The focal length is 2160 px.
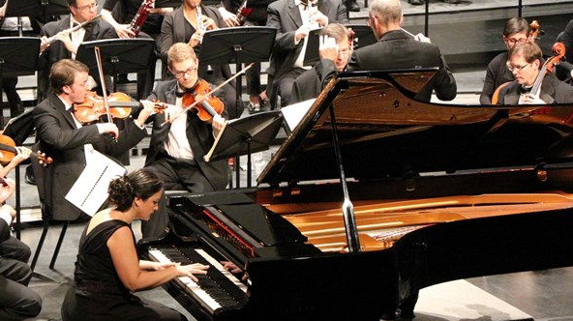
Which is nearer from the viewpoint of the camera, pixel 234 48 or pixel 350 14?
pixel 234 48

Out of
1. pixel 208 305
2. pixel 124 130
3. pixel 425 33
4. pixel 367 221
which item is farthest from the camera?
pixel 425 33

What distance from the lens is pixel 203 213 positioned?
10.1m

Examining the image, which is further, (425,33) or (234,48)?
(425,33)

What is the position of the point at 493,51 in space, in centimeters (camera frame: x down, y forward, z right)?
(-101, 1995, 191)

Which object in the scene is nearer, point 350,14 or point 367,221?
point 367,221

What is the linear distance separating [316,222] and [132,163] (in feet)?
19.4

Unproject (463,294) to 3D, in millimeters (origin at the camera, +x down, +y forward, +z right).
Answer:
(760, 12219, 1001)

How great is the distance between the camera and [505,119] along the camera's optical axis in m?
10.7

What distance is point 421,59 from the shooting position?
1227cm

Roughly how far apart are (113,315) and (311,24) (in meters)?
6.90

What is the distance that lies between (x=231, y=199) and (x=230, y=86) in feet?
18.6

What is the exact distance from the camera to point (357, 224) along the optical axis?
10.4 meters

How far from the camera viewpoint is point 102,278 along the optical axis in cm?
937

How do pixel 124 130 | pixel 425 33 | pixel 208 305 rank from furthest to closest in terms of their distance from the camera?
pixel 425 33 > pixel 124 130 > pixel 208 305

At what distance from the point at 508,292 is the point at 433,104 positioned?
2.86m

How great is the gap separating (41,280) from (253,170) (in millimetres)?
3672

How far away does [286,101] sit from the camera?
1541 centimetres

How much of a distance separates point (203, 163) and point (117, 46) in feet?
3.44

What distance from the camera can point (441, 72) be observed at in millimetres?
12656

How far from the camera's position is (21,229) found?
46.9 ft

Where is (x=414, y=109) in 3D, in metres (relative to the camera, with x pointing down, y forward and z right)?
(-0.24, 10.05, 0.60)

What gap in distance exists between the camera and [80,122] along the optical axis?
511 inches
